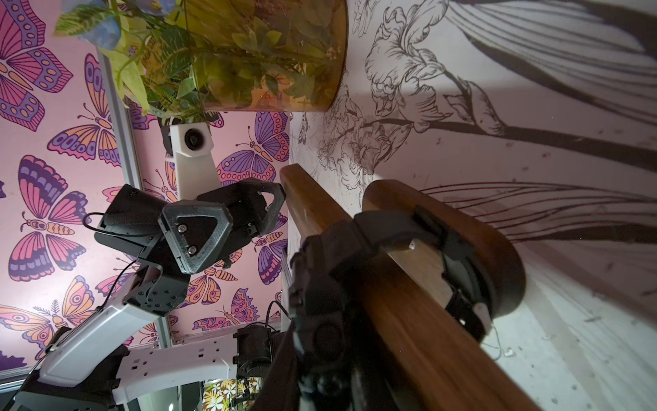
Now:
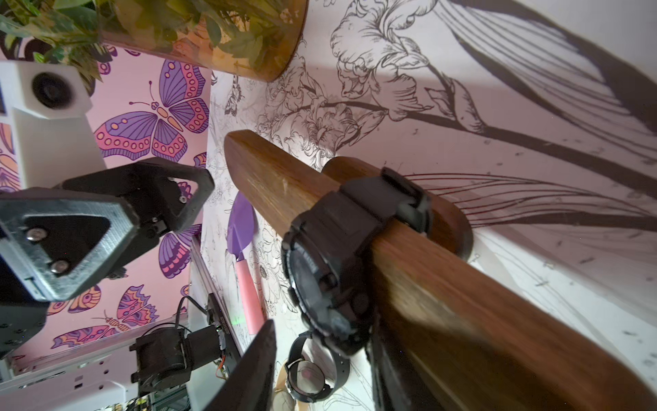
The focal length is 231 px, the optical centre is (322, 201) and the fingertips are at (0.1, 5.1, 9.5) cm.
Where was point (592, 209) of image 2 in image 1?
[649, 219]
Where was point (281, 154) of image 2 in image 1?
[310, 185]
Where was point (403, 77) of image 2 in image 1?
[424, 88]
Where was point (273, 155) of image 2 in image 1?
[304, 186]
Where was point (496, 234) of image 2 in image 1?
[529, 252]
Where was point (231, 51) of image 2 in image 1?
[293, 93]
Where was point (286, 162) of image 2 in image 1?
[311, 192]
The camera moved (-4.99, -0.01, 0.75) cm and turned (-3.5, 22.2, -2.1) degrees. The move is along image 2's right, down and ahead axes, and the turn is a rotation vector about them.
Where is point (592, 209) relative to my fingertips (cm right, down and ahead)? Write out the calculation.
Same point in image 1: (649, 219)
Lens distortion: small
With the camera's turn undone = (649, 219) rotated by (3.5, -22.2, 2.1) degrees = (469, 208)
Parallax in x = 469 - 592 = -123 px
Pixels from centre = 469 - 322 = 147 px
Depth = (focal length * move right - pixels from centre * move ahead) / parallax = (231 * (-4.99) - 147 * 0.75) / (-123) = (-1152.69 - 110.25) / (-123) = -1262.94 / (-123) = 10.3 cm
Right of the camera = (x - centre x) * depth / focal length = (592 - 322) * 10.3 / 231 = 12.0 cm
Down from the camera = (y - centre y) * depth / focal length = (209 - 201) * 10.3 / 231 = 0.4 cm
Offset = (right, down, depth) - fingertips = (12.0, 0.4, 10.3) - (0.1, 5.1, 9.5) = (11.9, -4.7, 0.8) cm
Would closing now pinch that exact spot? no
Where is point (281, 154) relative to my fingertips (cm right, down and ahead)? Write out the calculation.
Same point in image 1: (310, 185)
Lens distortion: small
With the camera's turn undone = (310, 185) rotated by (3.5, -22.2, 2.1) degrees = (214, 166)
Parallax in x = 214 - 281 = -67 px
Pixels from centre = 214 - 322 = -108 px
Depth = (focal length * move right - pixels from centre * move ahead) / parallax = (231 * (-4.99) - (-108) * 0.75) / (-67) = (-1152.69 - (-81)) / (-67) = -1071.69 / (-67) = 16.0 cm
Right of the camera ≈ -2.8 cm
Down from the camera ≈ -3.0 cm
Offset = (right, down, depth) - fingertips = (-2.8, -3.0, 16.0) - (0.1, 5.1, 9.5) = (-2.9, -8.1, 6.5) cm
Would closing now pinch that exact spot? no
